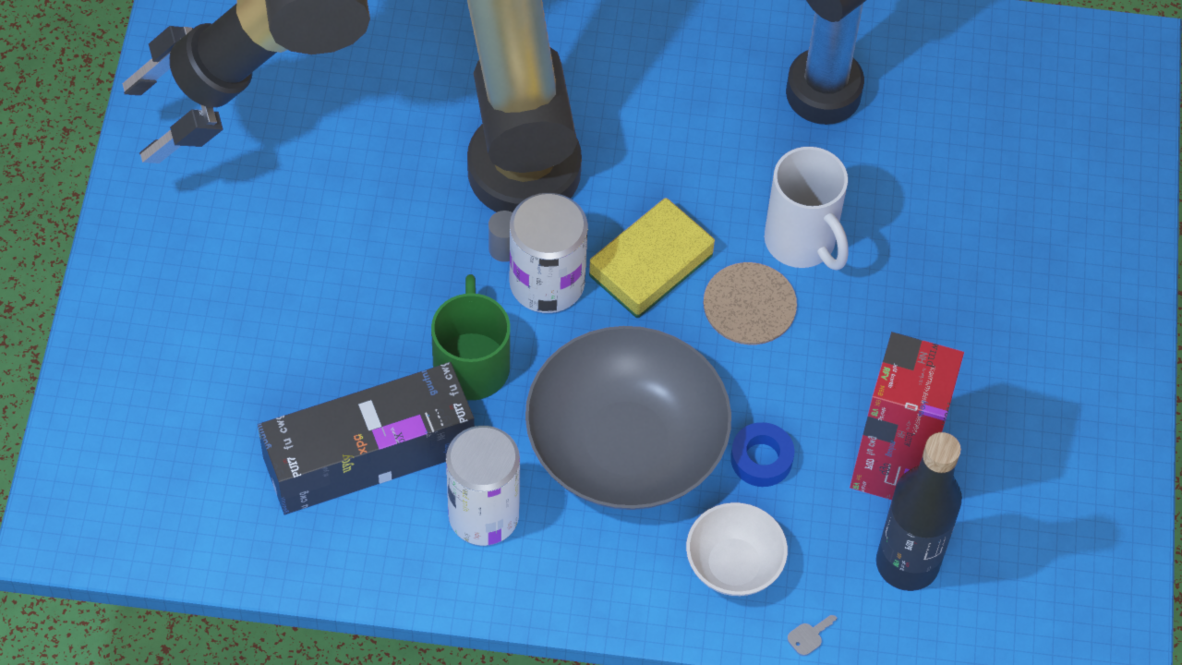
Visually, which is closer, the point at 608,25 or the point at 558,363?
the point at 558,363

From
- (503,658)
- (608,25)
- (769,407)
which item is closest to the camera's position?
(769,407)

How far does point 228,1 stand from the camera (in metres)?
2.81

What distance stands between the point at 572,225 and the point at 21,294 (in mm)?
1322

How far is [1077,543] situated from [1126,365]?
20.3 centimetres

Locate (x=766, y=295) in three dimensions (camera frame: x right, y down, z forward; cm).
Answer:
(17.3, -3.7, 264.8)

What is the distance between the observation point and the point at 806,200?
2.69 metres

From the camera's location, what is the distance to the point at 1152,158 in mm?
2745

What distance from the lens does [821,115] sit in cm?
273.7

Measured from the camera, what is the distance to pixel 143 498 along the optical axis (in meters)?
2.52

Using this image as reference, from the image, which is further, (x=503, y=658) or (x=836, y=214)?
(x=503, y=658)

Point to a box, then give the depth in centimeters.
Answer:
[904,411], 239.6 centimeters

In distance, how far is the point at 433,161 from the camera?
2719mm

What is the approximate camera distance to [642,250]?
263.8 centimetres

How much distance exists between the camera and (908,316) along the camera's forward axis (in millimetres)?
2645

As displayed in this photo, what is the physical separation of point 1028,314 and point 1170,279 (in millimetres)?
151

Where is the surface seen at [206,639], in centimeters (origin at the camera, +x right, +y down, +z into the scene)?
(-48.5, 38.7, 340.3)

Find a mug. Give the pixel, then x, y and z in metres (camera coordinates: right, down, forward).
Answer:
(473, 341), at (-0.114, 0.008, 2.613)

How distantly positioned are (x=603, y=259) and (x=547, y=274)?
0.281 feet
